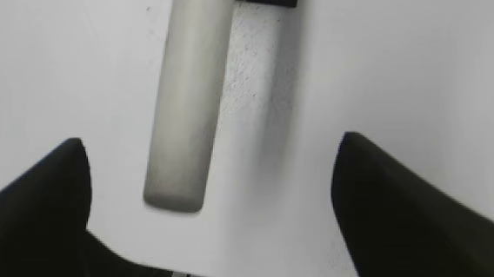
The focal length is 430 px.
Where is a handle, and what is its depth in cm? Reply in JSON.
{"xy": [193, 69], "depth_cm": 11.6}
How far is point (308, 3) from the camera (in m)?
0.25
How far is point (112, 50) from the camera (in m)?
0.27
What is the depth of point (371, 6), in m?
0.25
